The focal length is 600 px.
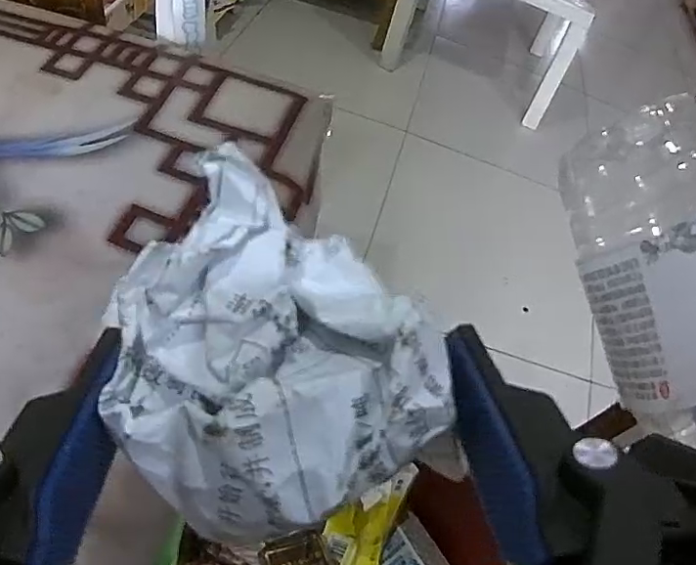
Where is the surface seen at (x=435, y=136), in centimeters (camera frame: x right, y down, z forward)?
(25.1, -40.8, 166.0)

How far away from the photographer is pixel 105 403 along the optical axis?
0.097 meters

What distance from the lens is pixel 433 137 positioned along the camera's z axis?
5.417 ft

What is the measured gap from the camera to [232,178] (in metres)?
0.110

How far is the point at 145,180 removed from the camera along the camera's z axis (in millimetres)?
402

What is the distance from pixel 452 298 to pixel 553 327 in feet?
0.859

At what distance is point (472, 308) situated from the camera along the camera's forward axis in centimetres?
135.0

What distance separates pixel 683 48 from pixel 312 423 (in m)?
3.143

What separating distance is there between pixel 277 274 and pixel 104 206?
12.50 inches

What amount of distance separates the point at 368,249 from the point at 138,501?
1115mm

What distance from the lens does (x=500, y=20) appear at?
7.109 feet

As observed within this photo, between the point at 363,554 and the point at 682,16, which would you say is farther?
the point at 682,16

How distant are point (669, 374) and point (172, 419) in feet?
0.441

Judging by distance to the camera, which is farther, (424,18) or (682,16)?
(682,16)

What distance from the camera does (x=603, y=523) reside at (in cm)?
7.0

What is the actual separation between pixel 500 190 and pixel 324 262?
1557 mm

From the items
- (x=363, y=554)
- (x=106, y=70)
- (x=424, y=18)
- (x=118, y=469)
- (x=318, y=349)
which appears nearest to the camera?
(x=318, y=349)

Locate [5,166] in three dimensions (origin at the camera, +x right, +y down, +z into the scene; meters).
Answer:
(-0.247, -0.077, 0.380)

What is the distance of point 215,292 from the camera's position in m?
0.105

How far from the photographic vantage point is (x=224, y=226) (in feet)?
0.360

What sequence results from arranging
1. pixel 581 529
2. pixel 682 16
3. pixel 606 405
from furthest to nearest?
pixel 682 16
pixel 606 405
pixel 581 529

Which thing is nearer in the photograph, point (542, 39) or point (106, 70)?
point (106, 70)

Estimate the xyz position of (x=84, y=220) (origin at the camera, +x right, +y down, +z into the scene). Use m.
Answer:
(-0.174, -0.038, 0.372)
